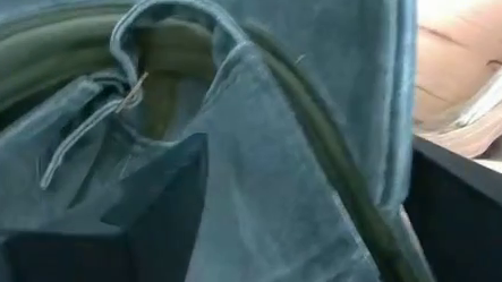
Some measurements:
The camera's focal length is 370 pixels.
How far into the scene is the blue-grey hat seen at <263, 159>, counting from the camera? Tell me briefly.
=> Approximately 112 mm.
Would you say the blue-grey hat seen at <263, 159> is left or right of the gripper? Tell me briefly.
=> Left!
